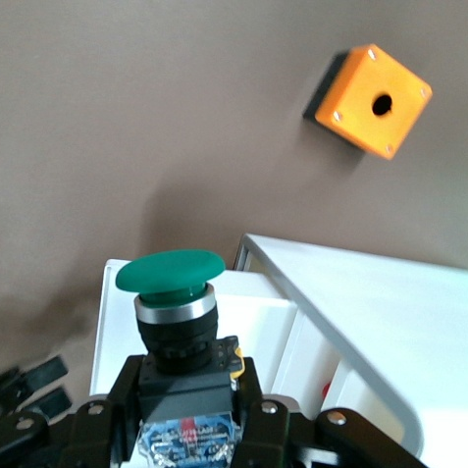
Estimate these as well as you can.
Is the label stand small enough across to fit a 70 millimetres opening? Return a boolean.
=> No label stand in view, so I can't say.
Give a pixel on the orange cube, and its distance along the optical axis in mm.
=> <370, 100>, 340 millimetres
